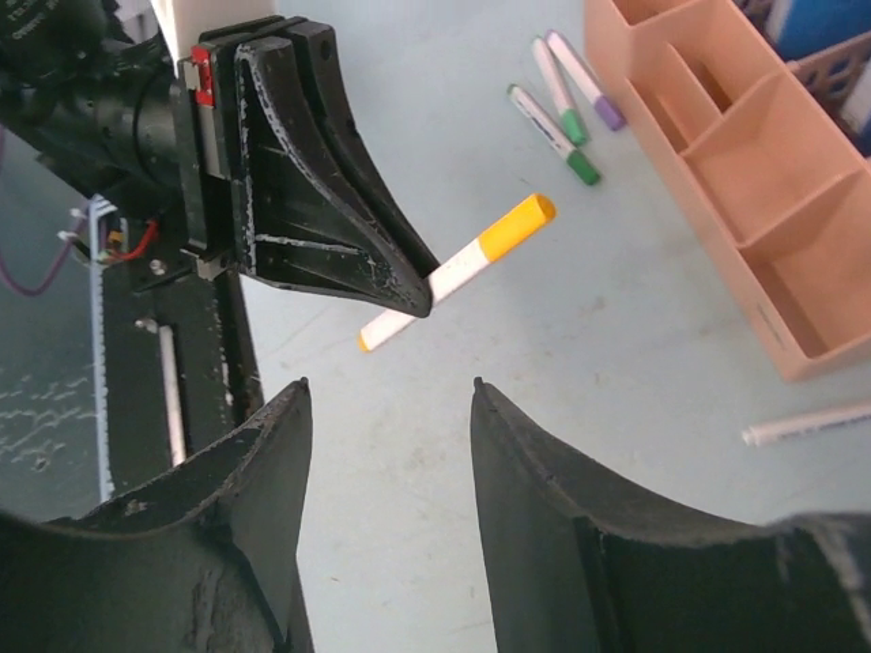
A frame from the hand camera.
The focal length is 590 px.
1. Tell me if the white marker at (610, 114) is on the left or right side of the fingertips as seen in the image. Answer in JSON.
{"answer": "right"}
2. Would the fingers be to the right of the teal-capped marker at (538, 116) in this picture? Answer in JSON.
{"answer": false}
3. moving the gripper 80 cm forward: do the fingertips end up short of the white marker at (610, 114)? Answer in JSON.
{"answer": false}
